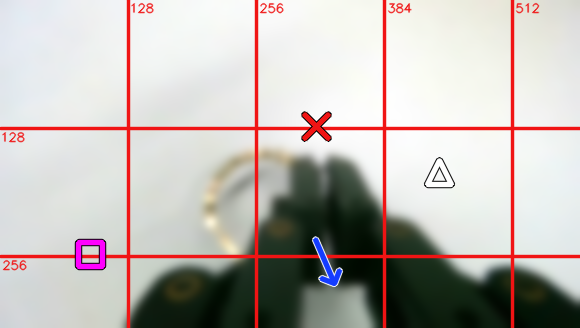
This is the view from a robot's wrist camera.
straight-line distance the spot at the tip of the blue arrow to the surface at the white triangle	71 millimetres.
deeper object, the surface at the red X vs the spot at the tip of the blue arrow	The surface at the red X.
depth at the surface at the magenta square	114 millimetres.
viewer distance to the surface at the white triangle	132 millimetres.
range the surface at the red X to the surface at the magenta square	107 millimetres.
